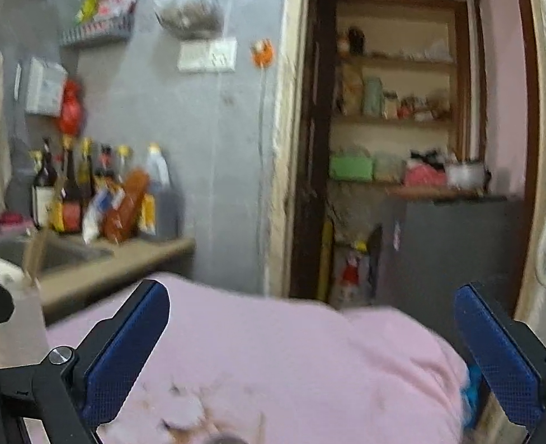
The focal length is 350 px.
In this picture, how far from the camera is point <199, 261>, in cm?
94.8
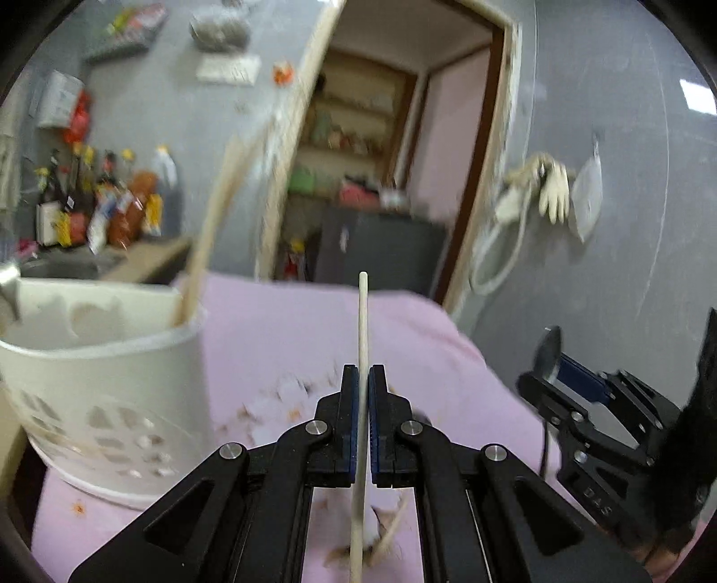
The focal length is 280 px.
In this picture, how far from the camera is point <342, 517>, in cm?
14.1
